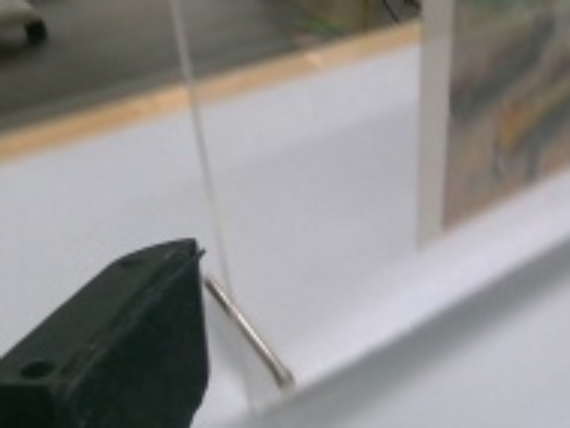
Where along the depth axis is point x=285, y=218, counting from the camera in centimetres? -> Roughly 35.0 centimetres.
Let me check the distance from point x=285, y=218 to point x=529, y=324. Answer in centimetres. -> I'd say 13.7 centimetres.
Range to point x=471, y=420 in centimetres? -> Approximately 25.3 centimetres.
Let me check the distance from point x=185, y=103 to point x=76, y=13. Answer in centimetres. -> roughly 161.2 centimetres
